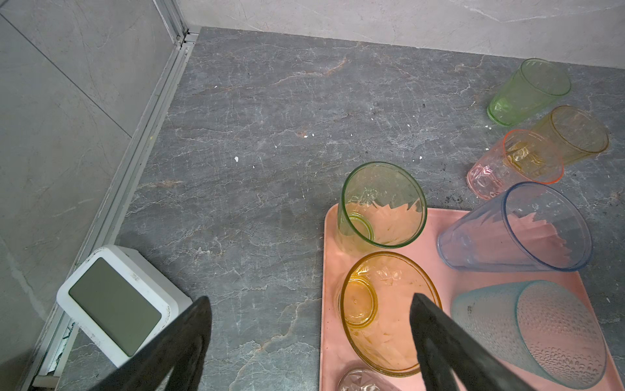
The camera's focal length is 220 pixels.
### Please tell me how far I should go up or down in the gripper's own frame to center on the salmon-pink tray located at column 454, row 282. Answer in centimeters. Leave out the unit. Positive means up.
-17.7

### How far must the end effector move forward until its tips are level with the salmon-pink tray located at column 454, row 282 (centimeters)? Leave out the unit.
16.3

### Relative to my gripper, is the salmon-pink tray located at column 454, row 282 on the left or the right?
right

